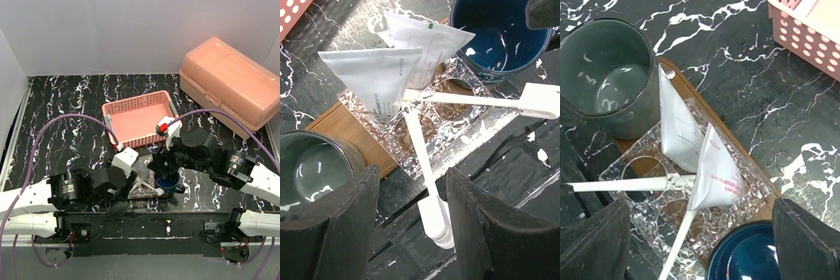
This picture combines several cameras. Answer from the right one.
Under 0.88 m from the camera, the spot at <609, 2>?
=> Yes
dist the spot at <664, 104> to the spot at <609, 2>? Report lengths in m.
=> 0.312 m
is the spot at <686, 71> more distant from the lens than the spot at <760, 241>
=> Yes
